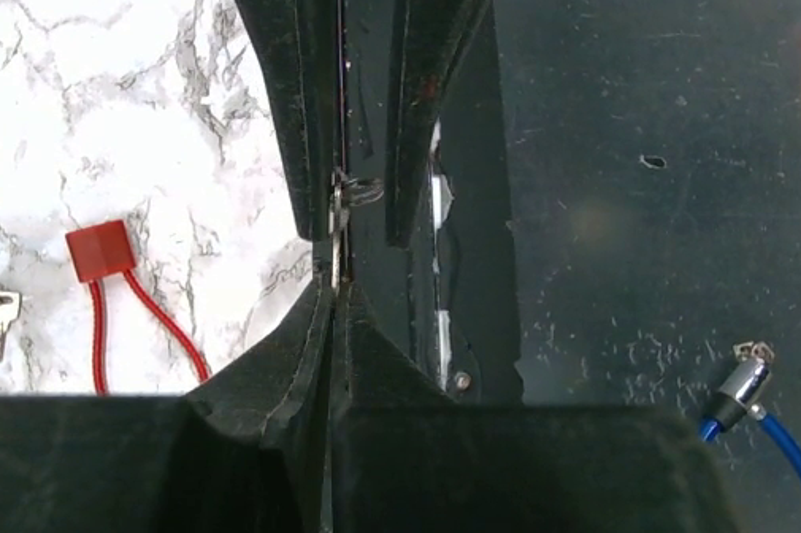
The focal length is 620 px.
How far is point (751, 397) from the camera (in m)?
0.468
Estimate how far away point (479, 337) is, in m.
0.438
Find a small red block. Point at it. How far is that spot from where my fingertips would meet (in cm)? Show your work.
Where the fingertips would meet: pixel (336, 298), depth ~ 14.9 cm
Small red block: pixel (99, 248), depth ~ 36.3 cm
Ahead = object depth - fingertip depth = 36.3 - 14.9 = 21.4 cm
Right of the fingertips ~ -14.8 cm
Down from the fingertips ~ -0.2 cm
Distance = sqrt(ahead**2 + right**2 + down**2) = sqrt(21.4**2 + (-14.8)**2 + (-0.2)**2) = 26.0 cm
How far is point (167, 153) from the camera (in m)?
0.402
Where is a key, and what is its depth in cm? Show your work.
Location: (3, 303)
Edges: (3, 291), (3, 356)
Span in the image = 356 - 291 = 65 px
Actual span ~ 3.8 cm
Depth = focal length * actual span / span in the image = 620 * 3.8 / 65 = 36.2 cm
